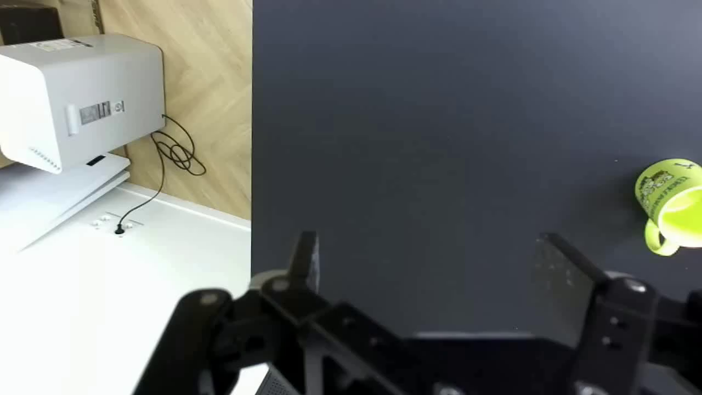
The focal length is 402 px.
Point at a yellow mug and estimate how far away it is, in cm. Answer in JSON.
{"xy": [665, 200], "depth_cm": 51.3}
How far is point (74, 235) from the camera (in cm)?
161.8
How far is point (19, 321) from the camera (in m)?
1.274
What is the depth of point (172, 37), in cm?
162.6
